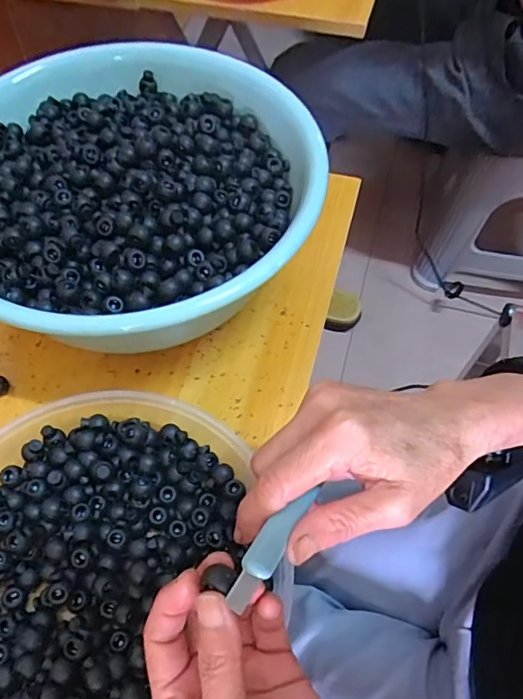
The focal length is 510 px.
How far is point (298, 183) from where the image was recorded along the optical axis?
0.426 metres

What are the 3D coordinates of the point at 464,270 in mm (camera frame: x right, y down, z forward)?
(403, -151, 1083)

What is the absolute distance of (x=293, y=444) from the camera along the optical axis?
0.246 m

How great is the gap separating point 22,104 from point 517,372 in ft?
1.431

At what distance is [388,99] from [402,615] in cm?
76.9

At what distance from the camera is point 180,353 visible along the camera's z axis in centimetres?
41.6

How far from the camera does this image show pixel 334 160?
124.3 cm

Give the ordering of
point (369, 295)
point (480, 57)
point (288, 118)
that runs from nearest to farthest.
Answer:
point (288, 118), point (480, 57), point (369, 295)

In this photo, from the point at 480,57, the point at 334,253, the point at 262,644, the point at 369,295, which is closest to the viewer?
the point at 262,644

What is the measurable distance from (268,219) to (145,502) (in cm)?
22.1

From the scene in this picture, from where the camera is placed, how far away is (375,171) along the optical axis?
4.133ft

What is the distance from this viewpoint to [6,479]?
0.328m

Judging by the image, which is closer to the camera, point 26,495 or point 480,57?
point 26,495

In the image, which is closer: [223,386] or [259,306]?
[223,386]

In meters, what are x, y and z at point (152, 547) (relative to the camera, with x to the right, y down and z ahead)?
(-0.069, 0.124, 0.302)

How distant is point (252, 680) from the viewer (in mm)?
219

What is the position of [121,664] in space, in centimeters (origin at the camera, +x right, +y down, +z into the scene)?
(-8.1, 18.2, 26.7)

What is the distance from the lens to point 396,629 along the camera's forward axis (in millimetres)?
429

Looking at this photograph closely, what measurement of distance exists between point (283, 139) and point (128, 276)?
7.25 inches

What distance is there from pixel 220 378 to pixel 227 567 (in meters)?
0.207

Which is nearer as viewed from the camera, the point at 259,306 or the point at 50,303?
the point at 50,303

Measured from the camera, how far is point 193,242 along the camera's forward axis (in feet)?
1.257

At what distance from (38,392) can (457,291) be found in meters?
0.868
